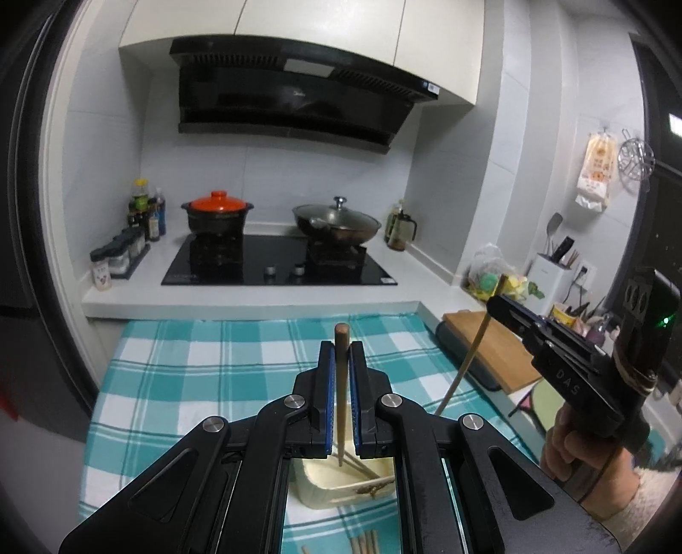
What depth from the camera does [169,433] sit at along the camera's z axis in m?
0.329

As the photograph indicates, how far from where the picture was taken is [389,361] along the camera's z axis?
2.026 feet

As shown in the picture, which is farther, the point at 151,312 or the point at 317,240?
the point at 317,240

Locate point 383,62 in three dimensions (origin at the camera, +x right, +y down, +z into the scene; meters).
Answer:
(0.140, -0.685, 0.601)

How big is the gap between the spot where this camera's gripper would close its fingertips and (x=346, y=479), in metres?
0.346

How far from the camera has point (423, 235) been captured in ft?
3.720

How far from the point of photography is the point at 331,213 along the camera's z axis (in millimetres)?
876

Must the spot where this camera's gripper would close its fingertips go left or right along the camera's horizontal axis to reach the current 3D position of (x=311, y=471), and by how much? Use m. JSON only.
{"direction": "left", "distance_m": 0.044}

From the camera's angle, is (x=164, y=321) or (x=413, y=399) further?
(x=164, y=321)

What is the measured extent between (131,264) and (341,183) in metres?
0.918

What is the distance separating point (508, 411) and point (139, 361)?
2.724ft

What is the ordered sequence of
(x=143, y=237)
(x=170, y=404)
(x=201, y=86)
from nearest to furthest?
(x=170, y=404)
(x=201, y=86)
(x=143, y=237)

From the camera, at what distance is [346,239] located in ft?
2.788

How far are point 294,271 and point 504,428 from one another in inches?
28.27

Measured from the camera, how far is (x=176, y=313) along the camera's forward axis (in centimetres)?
57.1

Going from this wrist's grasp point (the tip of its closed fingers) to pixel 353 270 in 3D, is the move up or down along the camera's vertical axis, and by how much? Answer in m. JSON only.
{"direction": "up", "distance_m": 0.075}

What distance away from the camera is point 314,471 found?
0.339m

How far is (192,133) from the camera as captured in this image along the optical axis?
32.24 inches

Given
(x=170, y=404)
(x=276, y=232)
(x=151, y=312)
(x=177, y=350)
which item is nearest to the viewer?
(x=170, y=404)

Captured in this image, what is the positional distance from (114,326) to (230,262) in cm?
43.0

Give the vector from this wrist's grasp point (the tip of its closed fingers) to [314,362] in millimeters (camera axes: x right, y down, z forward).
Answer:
(-55, 146, 445)

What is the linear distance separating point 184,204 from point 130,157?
0.360 meters

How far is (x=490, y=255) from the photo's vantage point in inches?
34.79

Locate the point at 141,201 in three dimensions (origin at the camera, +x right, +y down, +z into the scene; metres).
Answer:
(-0.741, -0.304, 0.751)

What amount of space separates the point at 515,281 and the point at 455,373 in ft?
1.296

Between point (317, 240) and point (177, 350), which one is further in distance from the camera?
point (317, 240)

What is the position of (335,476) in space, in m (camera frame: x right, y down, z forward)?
(-0.006, 0.309, 0.338)
